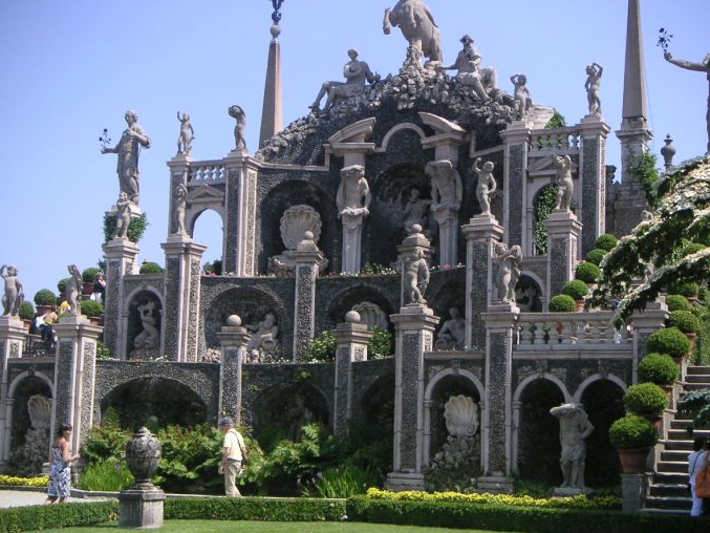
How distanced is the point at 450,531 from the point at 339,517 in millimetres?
2773

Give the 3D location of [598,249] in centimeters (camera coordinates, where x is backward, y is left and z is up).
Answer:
(-4018, -683, 49)

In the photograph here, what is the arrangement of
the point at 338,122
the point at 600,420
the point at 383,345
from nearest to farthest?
the point at 600,420, the point at 383,345, the point at 338,122

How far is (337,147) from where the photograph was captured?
47359mm

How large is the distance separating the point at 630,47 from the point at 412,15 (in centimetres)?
886

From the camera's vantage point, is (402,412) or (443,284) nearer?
(402,412)

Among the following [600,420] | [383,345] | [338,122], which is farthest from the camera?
[338,122]

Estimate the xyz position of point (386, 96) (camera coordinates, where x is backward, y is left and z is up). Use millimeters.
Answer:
(-47404, -1042, 5646)

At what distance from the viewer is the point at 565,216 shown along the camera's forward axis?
39.3 m

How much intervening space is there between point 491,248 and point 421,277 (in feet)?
10.5

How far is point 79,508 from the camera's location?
88.2 feet

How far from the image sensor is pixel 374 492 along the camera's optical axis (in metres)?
30.4

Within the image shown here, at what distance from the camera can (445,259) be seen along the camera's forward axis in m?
44.9

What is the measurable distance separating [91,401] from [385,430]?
8991 mm

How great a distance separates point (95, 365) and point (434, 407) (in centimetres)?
1130

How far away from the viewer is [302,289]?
144 ft

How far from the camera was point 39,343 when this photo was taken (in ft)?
141

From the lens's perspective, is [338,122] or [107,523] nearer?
[107,523]

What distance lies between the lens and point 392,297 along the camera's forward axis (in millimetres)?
43281

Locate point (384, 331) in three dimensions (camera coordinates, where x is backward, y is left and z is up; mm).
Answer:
(-42256, -867, -1903)

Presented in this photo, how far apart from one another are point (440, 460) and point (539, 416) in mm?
2640

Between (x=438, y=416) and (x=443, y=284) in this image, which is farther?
(x=443, y=284)

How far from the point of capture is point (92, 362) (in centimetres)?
4115
